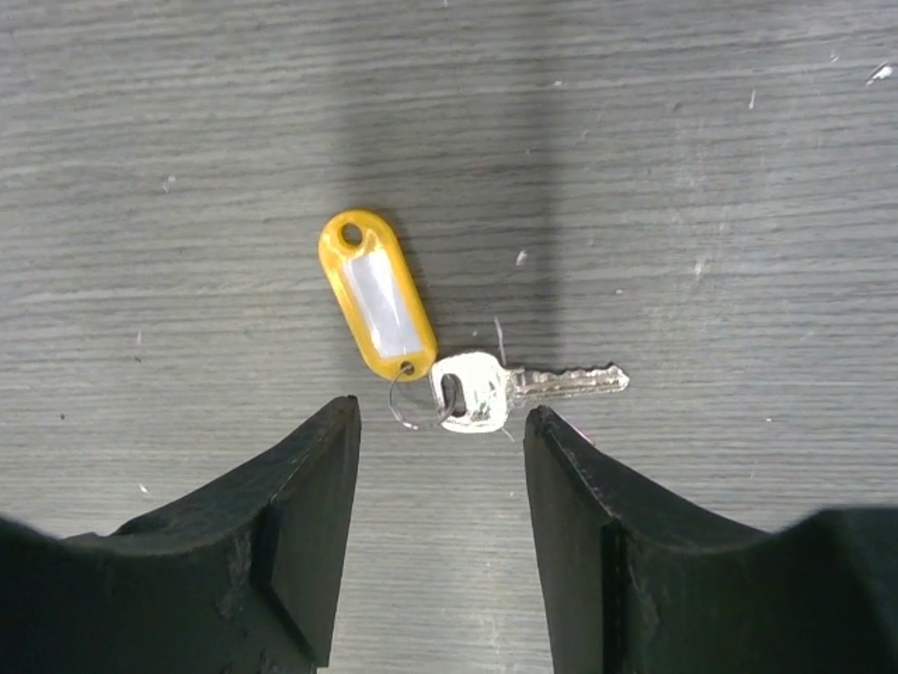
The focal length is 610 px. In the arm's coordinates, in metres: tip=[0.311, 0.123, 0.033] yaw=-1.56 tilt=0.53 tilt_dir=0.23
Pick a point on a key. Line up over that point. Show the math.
Key: at (501, 389)
Where the gripper would land: (450, 381)
Gap right in the picture ≈ 0.014 m
Gap up in the picture ≈ -0.001 m
Picture right, in the arm's axes = (cos(yaw), sin(yaw)) = (cos(-1.56), sin(-1.56)) = (0.011, -1.000)
Picture up, in the arm's axes = (-sin(yaw), cos(yaw)) = (1.000, 0.011)
Move = gap right × picture right + gap up × picture up = 0.014 × (0.011, -1.000) + (-0.001) × (1.000, 0.011) = (-0.001, -0.014) m
New position = tip + move = (0.311, 0.123) + (-0.001, -0.014) = (0.310, 0.109) m
Length of the move = √((-0.001)² + (-0.014)²) = 0.014 m
Lined up already (within 0.02 m)? 0.014 < 0.02, so yes
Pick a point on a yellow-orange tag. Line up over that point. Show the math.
Yellow-orange tag: at (361, 259)
Where the gripper would land: (450, 381)
Gap right in the picture ≈ -0.023 m
Gap up in the picture ≈ 0.035 m
Picture right, in the arm's axes = (cos(yaw), sin(yaw)) = (cos(-1.56), sin(-1.56)) = (0.011, -1.000)
Picture up, in the arm's axes = (-sin(yaw), cos(yaw)) = (1.000, 0.011)
Move = gap right × picture right + gap up × picture up = -0.023 × (0.011, -1.000) + 0.035 × (1.000, 0.011) = (0.035, 0.023) m
New position = tip + move = (0.311, 0.123) + (0.035, 0.023) = (0.346, 0.146) m
Length of the move = √(0.035² + 0.023²) = 0.042 m
Lined up already (within 0.02 m)? 0.042 ≥ 0.02, so no
